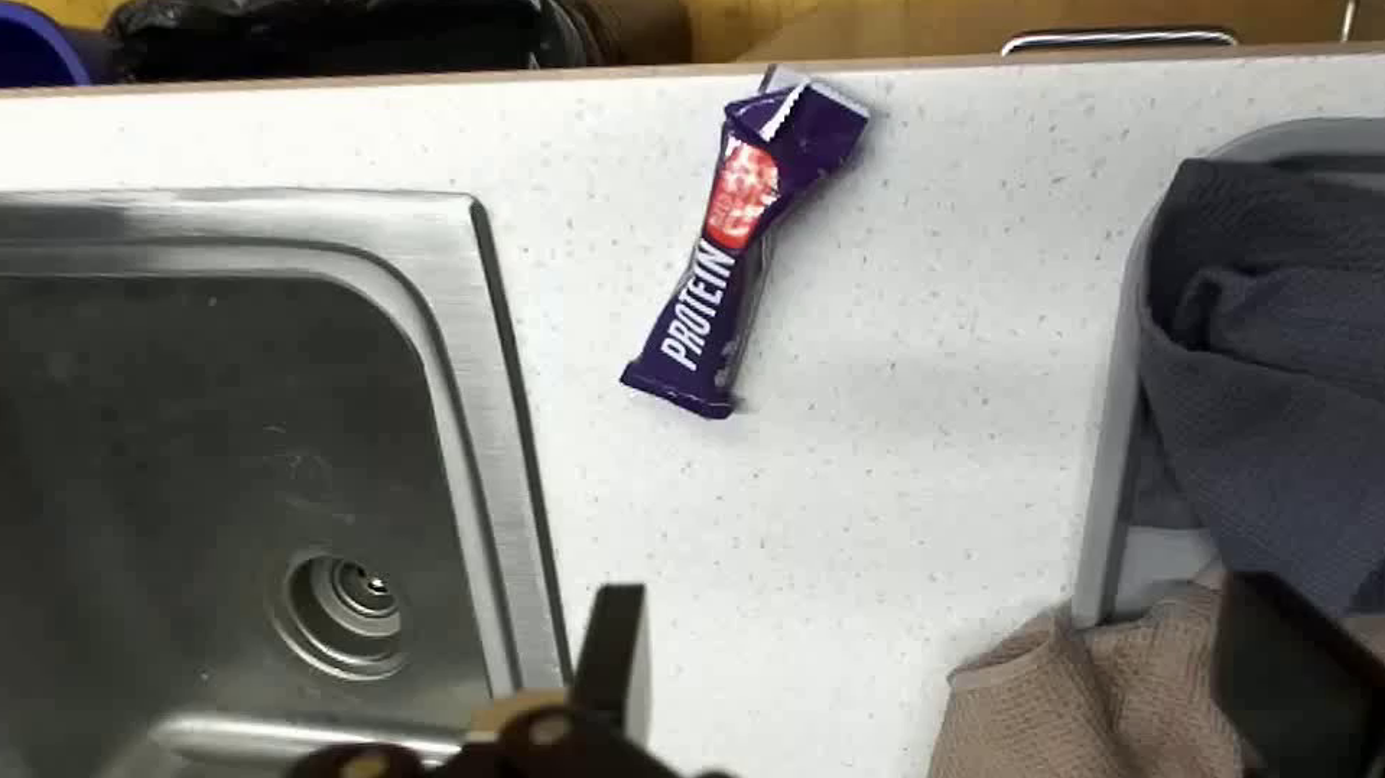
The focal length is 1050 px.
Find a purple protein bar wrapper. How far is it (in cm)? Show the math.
Pixel: (725, 254)
Edges: (662, 398), (815, 81)
Size in pixels = √((815 - 662)² + (398 - 81)²) = 352 px
Actual size ≈ 14.2 cm
Depth = focal length · actual size / size in pixels = 1050 · 14.2 / 352 = 42.4 cm
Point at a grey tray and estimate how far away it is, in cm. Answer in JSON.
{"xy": [1111, 472], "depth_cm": 42.8}
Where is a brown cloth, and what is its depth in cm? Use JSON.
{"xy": [1041, 738], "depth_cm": 43.9}
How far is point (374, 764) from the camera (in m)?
0.107
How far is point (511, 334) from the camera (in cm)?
47.6
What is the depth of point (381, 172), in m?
0.444
